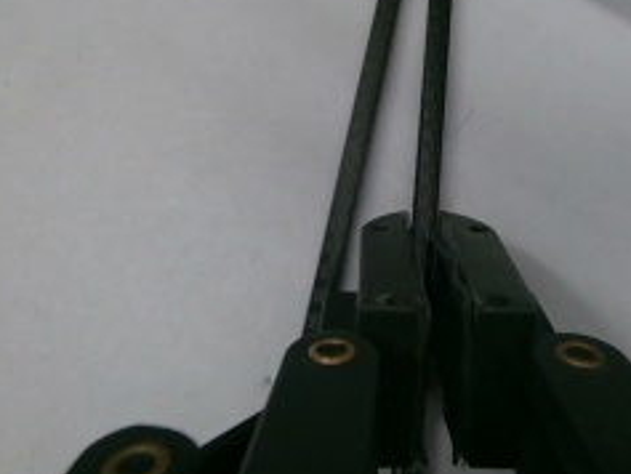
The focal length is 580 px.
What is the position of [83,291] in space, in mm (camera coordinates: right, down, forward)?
(-47, 11, 122)

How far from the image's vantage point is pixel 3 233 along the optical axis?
0.129 metres

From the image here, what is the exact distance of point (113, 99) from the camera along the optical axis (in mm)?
137

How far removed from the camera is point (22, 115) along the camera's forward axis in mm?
139

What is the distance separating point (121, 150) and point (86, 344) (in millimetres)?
43

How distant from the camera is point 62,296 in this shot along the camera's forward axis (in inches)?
4.81

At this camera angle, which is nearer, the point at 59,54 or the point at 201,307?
the point at 201,307

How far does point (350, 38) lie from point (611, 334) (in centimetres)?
8.6

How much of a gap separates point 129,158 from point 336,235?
0.051 metres

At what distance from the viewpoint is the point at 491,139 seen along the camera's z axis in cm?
12.1

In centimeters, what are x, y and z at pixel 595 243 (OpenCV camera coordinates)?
(5.5, 0.1, 11.0)

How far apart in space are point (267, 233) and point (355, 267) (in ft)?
0.067

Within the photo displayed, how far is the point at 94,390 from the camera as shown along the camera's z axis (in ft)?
0.377

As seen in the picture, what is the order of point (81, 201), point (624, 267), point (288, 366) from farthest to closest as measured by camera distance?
point (81, 201)
point (624, 267)
point (288, 366)

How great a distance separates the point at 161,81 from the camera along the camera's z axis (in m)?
0.137

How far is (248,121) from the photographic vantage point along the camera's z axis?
130mm

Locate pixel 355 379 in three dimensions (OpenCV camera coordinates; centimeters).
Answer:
(0.5, 1.6, 6.5)

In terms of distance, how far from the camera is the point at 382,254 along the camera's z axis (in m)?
0.087

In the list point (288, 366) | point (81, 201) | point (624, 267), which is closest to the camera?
point (288, 366)

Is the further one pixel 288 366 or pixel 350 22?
pixel 350 22

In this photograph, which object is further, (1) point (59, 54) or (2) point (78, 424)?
(1) point (59, 54)

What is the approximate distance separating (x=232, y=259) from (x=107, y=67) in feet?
0.194

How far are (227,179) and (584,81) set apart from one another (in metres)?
0.081
